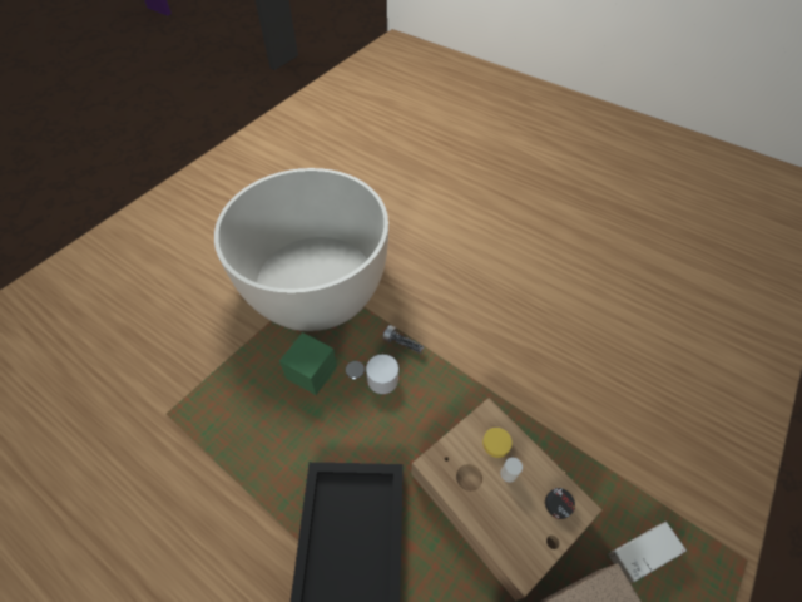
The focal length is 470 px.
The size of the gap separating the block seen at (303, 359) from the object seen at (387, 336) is 0.06 m.
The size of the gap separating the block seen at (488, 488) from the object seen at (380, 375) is 0.08 m.
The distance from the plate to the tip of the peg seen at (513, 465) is 0.02 m.
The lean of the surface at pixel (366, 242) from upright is 19°.
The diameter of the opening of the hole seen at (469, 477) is 0.02 m.
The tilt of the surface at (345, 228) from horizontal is 70°.
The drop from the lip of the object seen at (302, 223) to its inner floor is 0.10 m.
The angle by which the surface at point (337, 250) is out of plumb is 90°.
